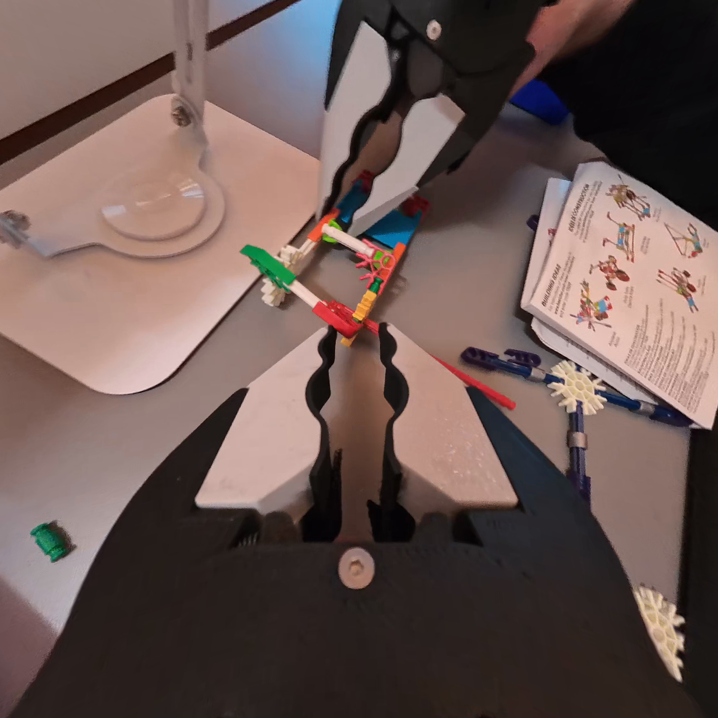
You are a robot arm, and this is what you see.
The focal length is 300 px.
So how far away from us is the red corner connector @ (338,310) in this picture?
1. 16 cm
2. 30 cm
1
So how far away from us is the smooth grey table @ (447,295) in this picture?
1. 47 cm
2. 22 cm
2
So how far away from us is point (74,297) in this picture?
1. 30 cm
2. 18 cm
2
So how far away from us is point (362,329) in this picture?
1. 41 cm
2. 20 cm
2
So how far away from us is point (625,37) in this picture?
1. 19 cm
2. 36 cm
1
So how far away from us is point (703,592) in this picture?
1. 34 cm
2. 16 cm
2
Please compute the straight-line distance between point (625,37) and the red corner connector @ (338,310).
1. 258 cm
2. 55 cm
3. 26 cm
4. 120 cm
3
